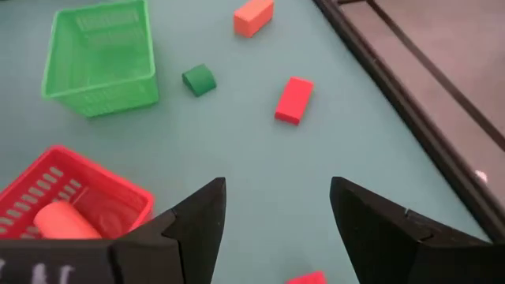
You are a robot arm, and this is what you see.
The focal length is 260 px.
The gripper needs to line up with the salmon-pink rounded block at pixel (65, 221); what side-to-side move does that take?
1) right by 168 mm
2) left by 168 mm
2
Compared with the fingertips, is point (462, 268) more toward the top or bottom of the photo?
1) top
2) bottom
2
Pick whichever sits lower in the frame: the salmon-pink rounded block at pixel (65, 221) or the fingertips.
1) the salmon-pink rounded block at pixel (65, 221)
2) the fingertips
1
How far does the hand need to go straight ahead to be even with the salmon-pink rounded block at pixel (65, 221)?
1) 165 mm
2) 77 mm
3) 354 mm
2
